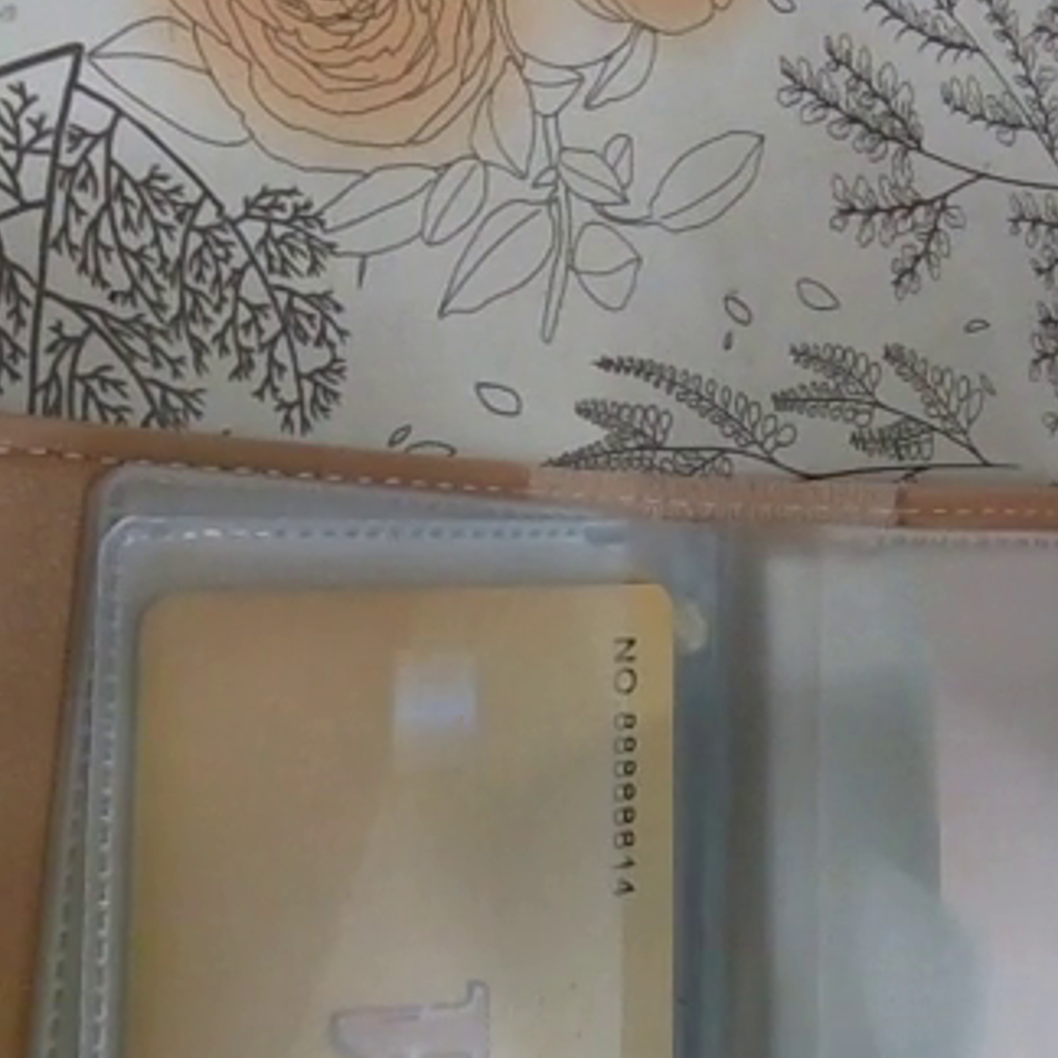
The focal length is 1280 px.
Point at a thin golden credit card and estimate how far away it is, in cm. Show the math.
Pixel: (403, 955)
Endpoints: (128, 884), (674, 884)
Span in the image = 674 − 128 = 546 px
Physical span ≈ 4.4 cm
Distance = focal length × physical span ÷ span in the image = 1280 × 4.4 ÷ 546 = 10.3 cm
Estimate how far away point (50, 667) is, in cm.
9.8
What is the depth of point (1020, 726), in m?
0.118
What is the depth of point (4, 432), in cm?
10.3
